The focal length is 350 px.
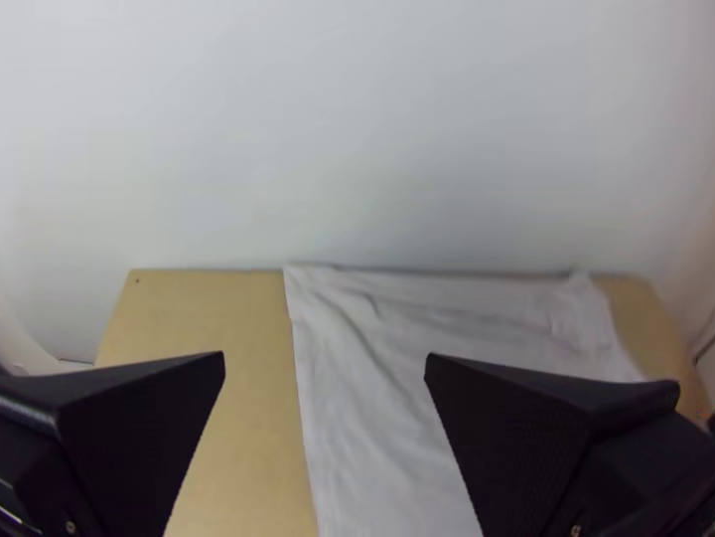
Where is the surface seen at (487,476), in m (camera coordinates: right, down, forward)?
(0.033, 0.050, 0.069)

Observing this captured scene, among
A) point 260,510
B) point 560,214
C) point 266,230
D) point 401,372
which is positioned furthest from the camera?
point 560,214

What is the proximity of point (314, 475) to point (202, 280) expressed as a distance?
0.336 meters

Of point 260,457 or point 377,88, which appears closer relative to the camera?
point 260,457

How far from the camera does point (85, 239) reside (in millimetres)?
434

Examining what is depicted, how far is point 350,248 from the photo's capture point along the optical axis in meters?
0.549

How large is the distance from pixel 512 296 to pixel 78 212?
74.1cm

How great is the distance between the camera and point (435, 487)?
1.069 ft

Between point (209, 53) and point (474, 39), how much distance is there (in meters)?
0.314

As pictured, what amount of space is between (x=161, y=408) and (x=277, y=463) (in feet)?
1.058

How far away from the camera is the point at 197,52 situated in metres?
0.298

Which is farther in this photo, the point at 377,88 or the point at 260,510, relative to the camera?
the point at 377,88

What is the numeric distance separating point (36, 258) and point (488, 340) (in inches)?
31.90

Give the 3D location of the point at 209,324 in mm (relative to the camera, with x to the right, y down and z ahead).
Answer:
(-206, 79, 443)

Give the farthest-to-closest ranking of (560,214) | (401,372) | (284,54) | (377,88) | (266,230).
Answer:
(560,214) > (266,230) > (401,372) > (377,88) > (284,54)

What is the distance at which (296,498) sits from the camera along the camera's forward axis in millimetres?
300

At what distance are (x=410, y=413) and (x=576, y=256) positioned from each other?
537mm

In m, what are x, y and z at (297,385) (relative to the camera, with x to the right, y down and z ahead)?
(-0.072, 0.144, 0.401)

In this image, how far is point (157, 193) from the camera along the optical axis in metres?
0.413

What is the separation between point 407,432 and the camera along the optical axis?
0.373m

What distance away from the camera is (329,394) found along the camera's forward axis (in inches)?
15.52

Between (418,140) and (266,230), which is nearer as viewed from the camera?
(418,140)

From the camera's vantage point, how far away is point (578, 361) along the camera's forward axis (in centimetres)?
48.3
